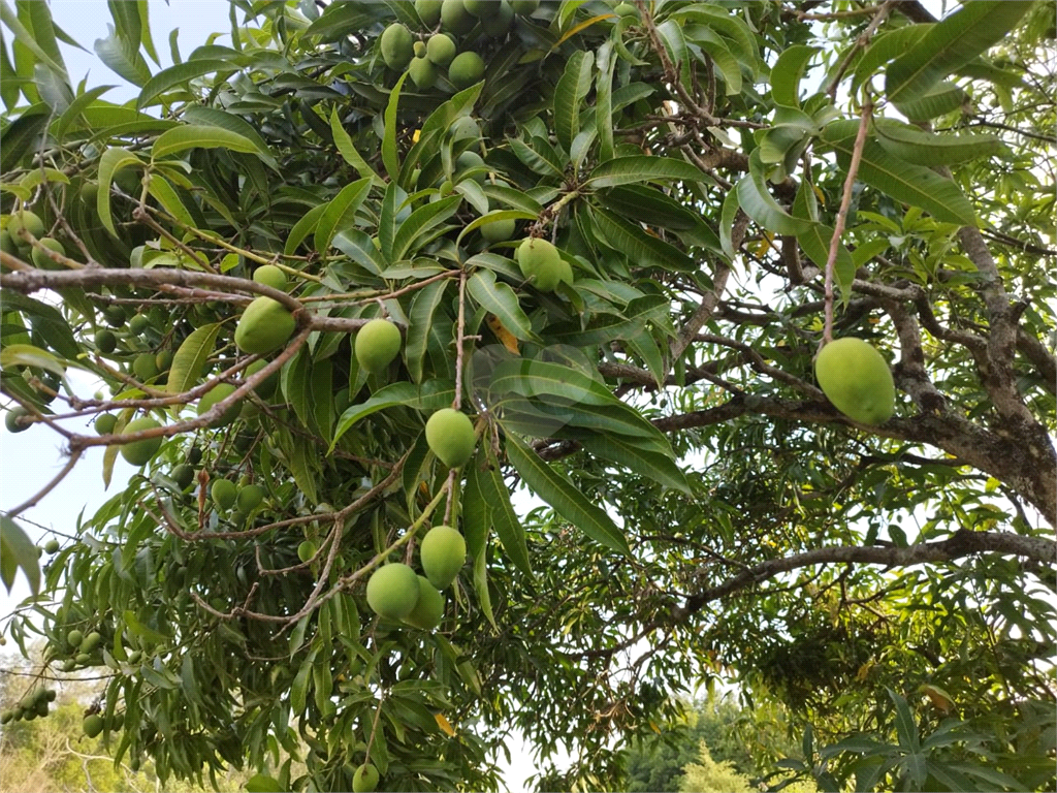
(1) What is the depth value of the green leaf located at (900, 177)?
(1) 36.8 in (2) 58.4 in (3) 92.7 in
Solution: (1) 36.8 in
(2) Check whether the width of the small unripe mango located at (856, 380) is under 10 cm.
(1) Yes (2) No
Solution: (1) Yes
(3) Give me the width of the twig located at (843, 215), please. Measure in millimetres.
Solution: 6 mm
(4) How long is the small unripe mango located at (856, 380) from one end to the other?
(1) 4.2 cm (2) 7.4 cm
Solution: (2) 7.4 cm
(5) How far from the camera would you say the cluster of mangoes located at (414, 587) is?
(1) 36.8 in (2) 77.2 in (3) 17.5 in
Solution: (1) 36.8 in
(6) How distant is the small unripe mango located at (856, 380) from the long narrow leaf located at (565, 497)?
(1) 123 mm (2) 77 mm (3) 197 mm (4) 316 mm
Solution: (4) 316 mm
